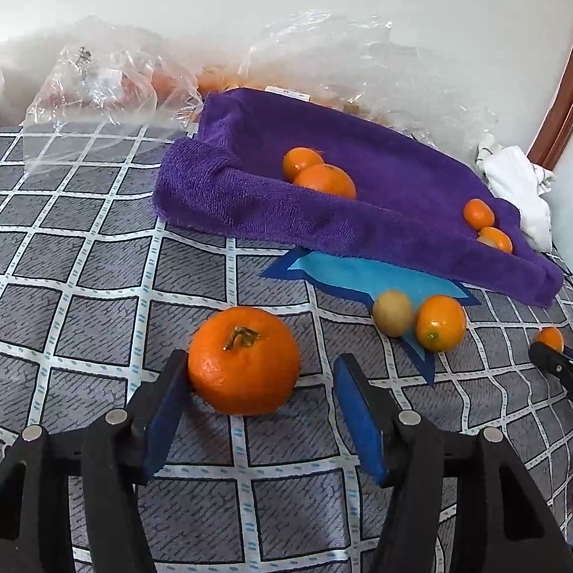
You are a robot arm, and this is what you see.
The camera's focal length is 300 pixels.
Question: How wide should I open the fingers to get around the big orange at (244, 356)?
Answer: 4.0 cm

Question: What's the camera's distance to the purple towel?
Answer: 15.0 cm

Question: depth of the big orange at (244, 356)
Answer: 9.9 cm

Question: Estimate the true distance between the big orange at (244, 356) and the purple towel at (219, 181).
Answer: 9.5 cm

